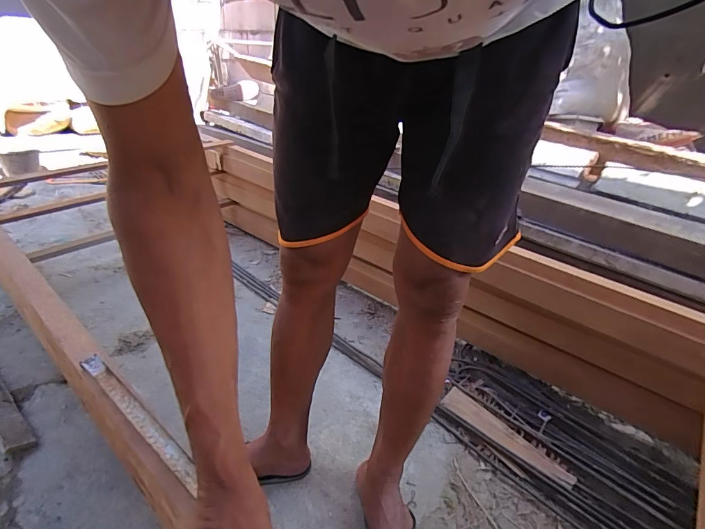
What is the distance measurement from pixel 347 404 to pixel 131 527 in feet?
1.666

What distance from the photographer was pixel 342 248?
0.639 m

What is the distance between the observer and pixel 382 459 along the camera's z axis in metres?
0.714

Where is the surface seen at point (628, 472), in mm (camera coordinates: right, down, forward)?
(586, 444, 897)

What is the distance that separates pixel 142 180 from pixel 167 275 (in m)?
0.077

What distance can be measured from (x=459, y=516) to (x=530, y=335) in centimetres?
48.5

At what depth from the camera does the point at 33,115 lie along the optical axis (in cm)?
211.2

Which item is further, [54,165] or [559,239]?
[54,165]

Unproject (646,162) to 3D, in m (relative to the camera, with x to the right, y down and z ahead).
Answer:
(0.815, -0.285, 1.179)

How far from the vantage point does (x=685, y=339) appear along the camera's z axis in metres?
0.817

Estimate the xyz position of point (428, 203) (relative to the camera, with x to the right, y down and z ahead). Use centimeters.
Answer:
(9.7, -7.9, 52.6)

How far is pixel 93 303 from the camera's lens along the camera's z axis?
3.913ft

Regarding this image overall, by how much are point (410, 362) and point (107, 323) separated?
0.940 m

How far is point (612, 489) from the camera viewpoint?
2.836ft

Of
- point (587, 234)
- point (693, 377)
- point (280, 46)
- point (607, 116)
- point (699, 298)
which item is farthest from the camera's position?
point (607, 116)

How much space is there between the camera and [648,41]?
5.090 ft

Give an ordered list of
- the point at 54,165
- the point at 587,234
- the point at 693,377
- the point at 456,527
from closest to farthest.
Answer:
the point at 456,527 → the point at 693,377 → the point at 587,234 → the point at 54,165

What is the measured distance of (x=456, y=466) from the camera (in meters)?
0.875

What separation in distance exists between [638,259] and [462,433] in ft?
2.020

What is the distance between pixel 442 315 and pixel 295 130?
0.343 m

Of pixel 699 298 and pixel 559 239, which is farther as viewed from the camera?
pixel 559 239

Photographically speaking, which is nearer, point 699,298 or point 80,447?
point 80,447

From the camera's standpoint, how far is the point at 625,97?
1594 millimetres
